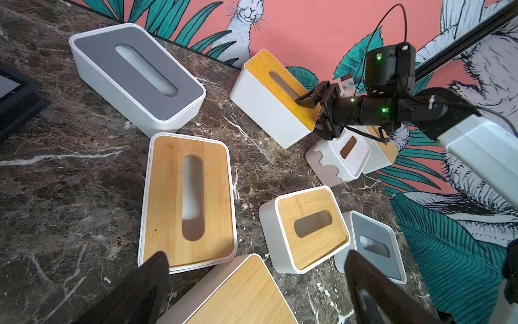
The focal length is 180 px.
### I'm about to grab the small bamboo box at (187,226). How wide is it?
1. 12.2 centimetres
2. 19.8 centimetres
1. 12.2 centimetres

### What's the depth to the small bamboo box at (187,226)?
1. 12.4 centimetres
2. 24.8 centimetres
2. 24.8 centimetres

